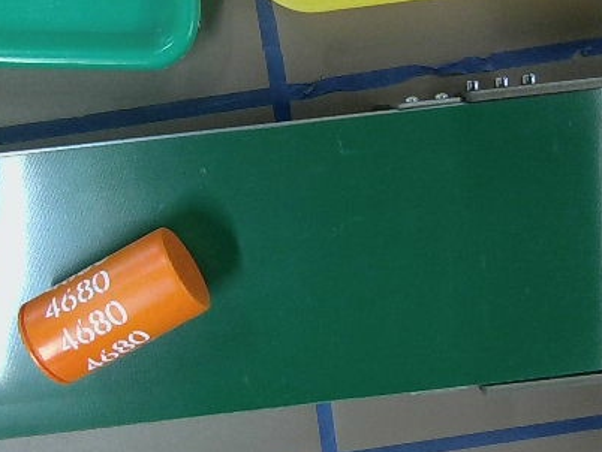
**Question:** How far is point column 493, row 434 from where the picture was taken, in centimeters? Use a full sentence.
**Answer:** Along the camera's viewing axis, point column 493, row 434 is 45.6 centimeters out.

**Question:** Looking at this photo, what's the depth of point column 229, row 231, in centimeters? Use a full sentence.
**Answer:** Seen from the camera, point column 229, row 231 lies at a depth of 35.3 centimeters.

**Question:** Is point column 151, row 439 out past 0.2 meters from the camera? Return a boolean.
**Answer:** true

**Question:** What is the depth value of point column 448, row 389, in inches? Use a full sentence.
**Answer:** Along the camera's viewing axis, point column 448, row 389 is 14.6 inches out.

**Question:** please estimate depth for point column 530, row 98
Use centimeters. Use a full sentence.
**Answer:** From the viewpoint of this photo, point column 530, row 98 is 34.3 centimeters away.

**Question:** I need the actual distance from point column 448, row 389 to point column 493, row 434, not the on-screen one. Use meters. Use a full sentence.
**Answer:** The 3D distance between point column 448, row 389 and point column 493, row 434 comes to 0.110 meters.

